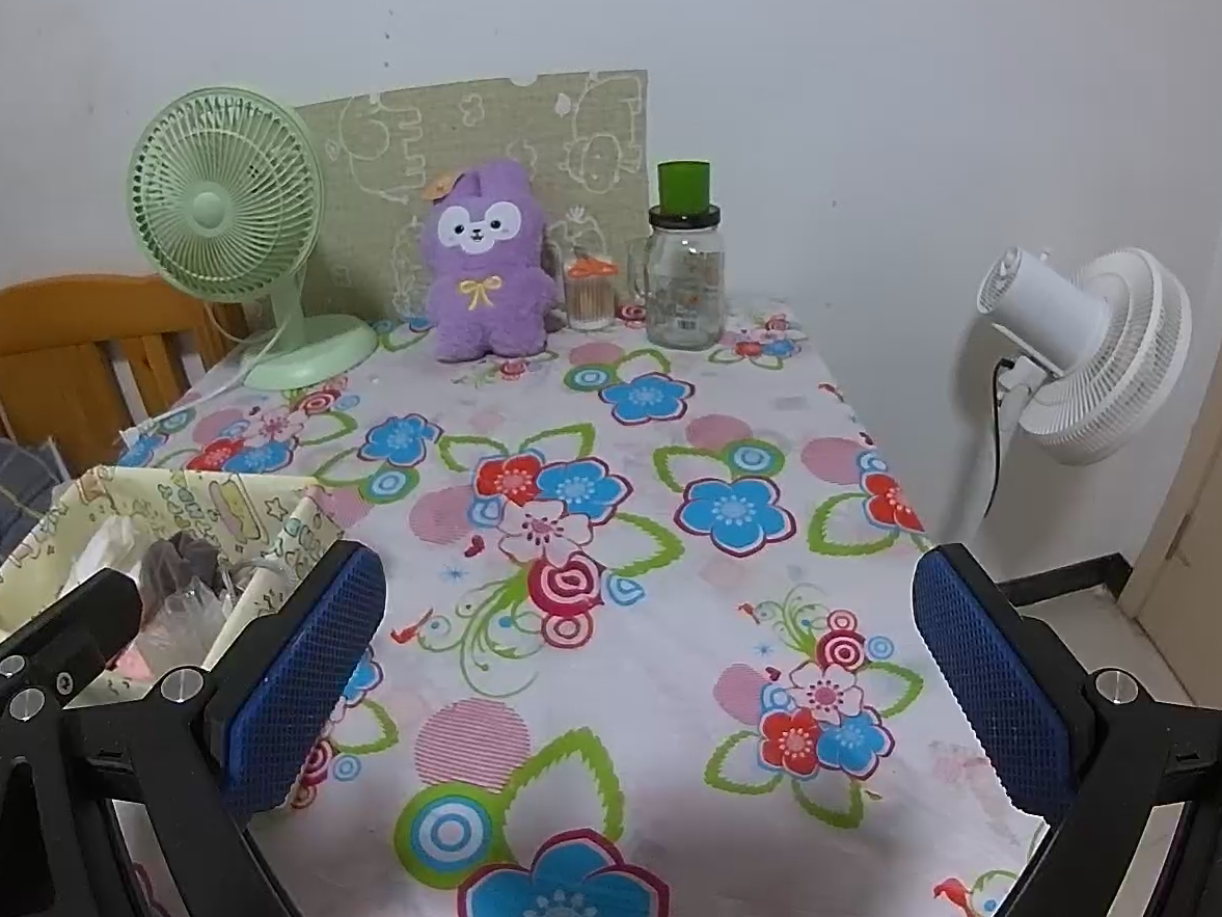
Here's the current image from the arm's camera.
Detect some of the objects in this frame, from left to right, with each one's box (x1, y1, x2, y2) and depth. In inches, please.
- green desk fan: [128, 88, 379, 390], 18.5 in
- clear plastic bag: [132, 581, 230, 678], 7.7 in
- beige patterned board: [299, 71, 649, 320], 27.4 in
- purple plush toy: [419, 159, 560, 361], 25.1 in
- glass jar: [644, 206, 725, 350], 24.9 in
- green plastic cup: [657, 160, 710, 216], 23.4 in
- white fan: [977, 247, 1192, 465], 23.8 in

